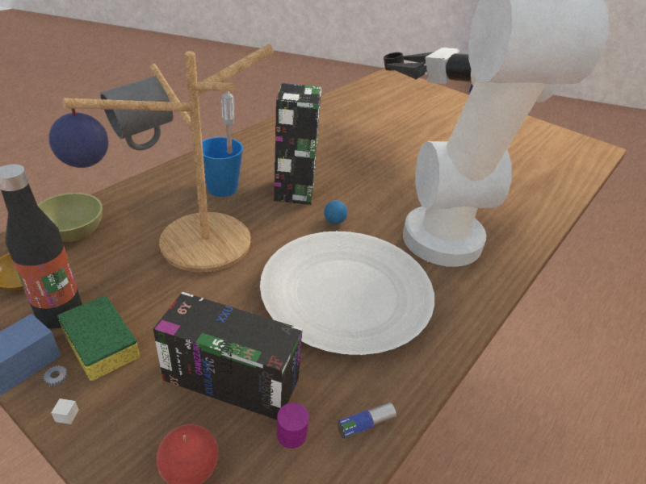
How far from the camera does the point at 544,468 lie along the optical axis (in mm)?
1506

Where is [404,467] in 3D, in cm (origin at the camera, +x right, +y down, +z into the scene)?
(23.5, 65.2, 147.4)

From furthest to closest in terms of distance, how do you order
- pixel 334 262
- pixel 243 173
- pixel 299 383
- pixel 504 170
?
pixel 243 173
pixel 334 262
pixel 504 170
pixel 299 383

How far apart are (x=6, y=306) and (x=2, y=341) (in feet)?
0.41

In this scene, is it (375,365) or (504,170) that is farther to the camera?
(504,170)

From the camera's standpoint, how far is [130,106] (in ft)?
2.10

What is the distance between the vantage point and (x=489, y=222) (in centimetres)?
97.1

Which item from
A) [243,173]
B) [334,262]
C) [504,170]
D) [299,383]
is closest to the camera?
[299,383]

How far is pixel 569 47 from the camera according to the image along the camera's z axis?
1.872 ft

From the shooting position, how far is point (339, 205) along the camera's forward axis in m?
0.90

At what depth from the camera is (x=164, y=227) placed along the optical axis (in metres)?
0.88

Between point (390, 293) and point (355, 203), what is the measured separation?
0.815ft

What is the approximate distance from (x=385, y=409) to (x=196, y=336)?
240mm

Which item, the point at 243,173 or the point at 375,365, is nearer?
the point at 375,365

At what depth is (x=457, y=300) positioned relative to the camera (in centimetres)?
79.8

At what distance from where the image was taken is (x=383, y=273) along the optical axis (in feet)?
2.71

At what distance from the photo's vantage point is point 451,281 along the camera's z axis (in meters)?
0.83

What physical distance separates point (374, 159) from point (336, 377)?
0.59 metres

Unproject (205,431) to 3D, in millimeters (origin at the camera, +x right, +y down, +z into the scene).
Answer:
(-125, 202, 542)

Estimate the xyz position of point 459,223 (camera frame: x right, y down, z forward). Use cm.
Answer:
(22.4, -3.0, 83.5)

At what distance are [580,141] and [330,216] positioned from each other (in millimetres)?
762

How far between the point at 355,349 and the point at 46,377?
38.8 centimetres
